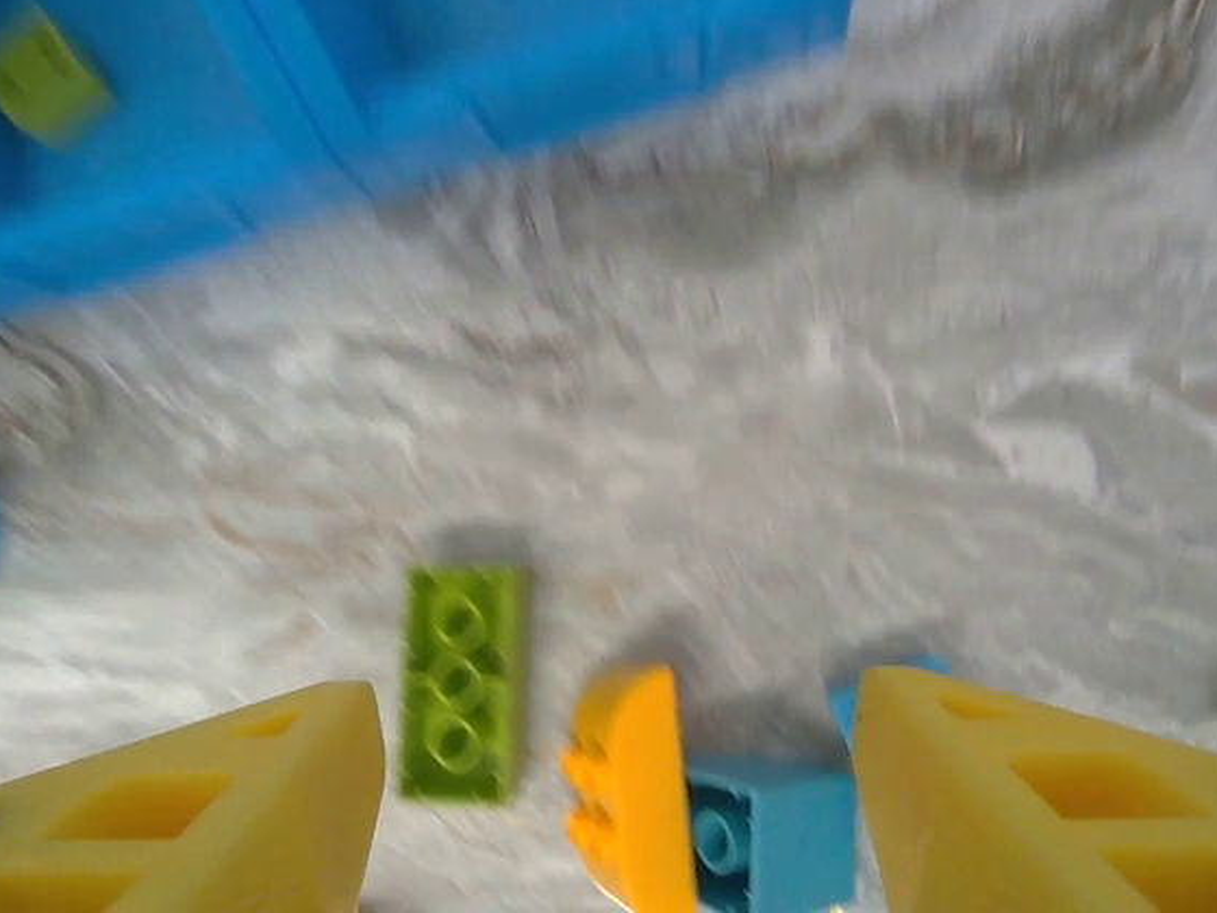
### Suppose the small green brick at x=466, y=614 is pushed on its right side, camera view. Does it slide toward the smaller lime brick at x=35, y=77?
yes

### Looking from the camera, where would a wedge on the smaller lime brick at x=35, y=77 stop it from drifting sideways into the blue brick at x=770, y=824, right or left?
right

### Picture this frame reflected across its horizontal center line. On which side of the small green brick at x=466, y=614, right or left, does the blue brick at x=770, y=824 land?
right

